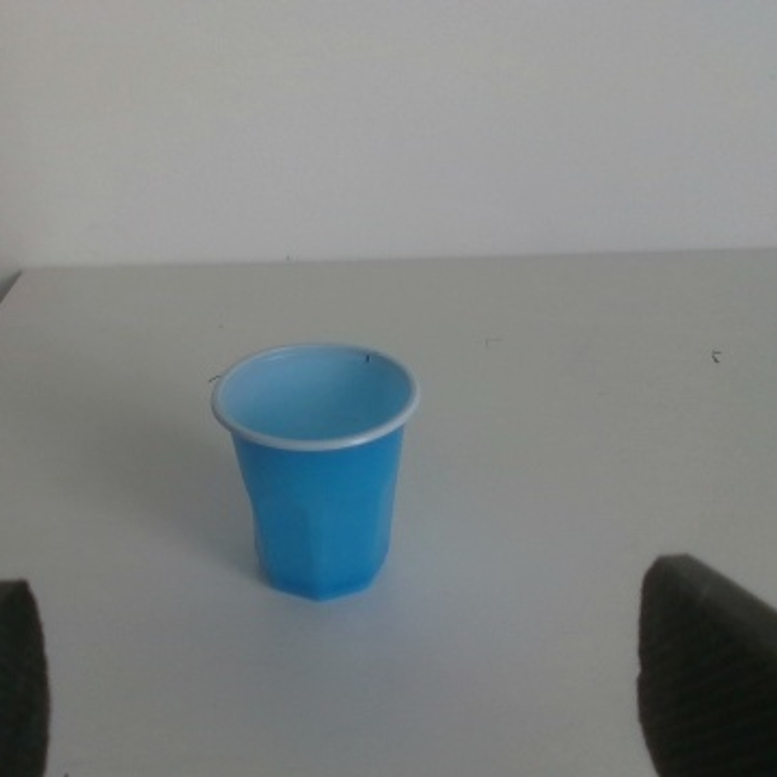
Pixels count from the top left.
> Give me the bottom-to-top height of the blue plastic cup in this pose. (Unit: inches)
3 inches
